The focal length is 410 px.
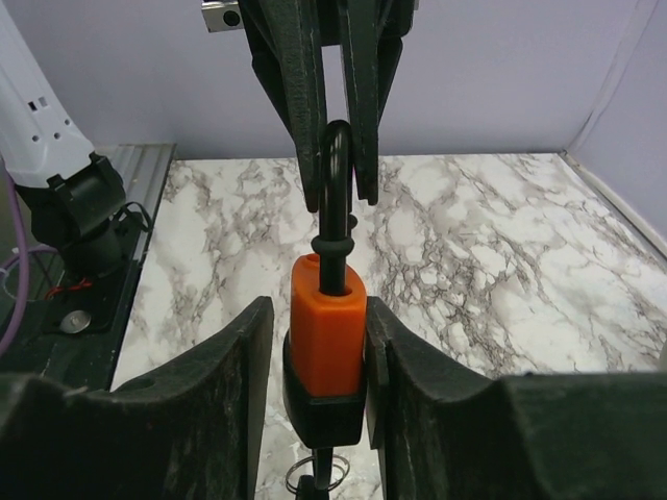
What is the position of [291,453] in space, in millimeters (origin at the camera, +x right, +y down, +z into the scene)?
(-39, 179, 363)

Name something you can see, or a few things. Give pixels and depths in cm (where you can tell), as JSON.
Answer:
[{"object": "orange padlock", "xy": [327, 339], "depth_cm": 10.2}, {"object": "key", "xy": [313, 481]}, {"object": "shackle", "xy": [336, 177], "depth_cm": 10.2}]

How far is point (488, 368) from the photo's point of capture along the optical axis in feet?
1.430

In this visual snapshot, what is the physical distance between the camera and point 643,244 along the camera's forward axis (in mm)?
602

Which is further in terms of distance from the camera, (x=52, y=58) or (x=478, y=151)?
(x=478, y=151)

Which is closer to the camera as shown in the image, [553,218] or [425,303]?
[425,303]

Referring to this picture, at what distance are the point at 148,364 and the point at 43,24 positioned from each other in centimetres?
50.3

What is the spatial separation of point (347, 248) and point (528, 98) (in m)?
0.759

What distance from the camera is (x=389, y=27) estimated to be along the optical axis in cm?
14.5

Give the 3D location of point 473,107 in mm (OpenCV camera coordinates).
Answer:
(245, -255, 723)

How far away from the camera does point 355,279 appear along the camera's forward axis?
11.1 centimetres

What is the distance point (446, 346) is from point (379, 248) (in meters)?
0.164

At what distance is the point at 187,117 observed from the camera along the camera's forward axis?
680 millimetres

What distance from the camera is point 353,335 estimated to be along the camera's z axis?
0.338 ft

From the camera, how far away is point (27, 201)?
39.1cm

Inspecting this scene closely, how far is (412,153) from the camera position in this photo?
0.773m

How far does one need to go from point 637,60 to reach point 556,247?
350 millimetres

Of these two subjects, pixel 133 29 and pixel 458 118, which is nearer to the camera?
pixel 133 29
